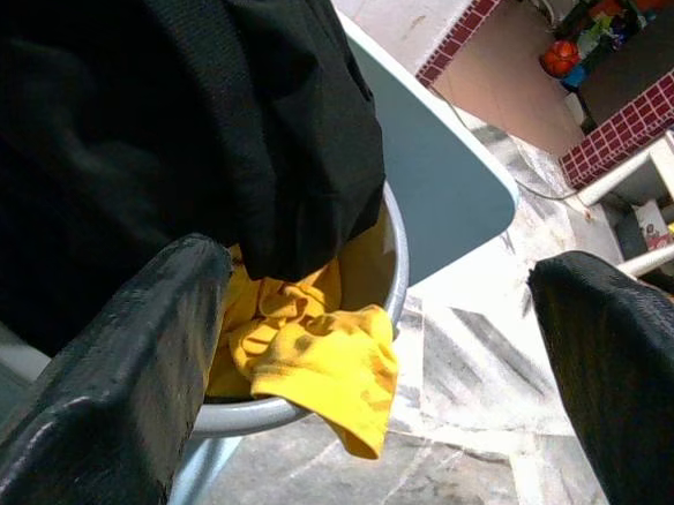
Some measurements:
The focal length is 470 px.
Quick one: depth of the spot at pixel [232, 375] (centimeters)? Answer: 35.4
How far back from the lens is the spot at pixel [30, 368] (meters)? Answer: 0.235
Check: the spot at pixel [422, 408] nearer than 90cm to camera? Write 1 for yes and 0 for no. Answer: 0
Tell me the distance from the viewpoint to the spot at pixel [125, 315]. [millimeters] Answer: 67
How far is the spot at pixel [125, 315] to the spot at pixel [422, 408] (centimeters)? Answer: 108.0
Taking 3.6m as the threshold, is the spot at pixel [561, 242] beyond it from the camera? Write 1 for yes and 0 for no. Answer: 0
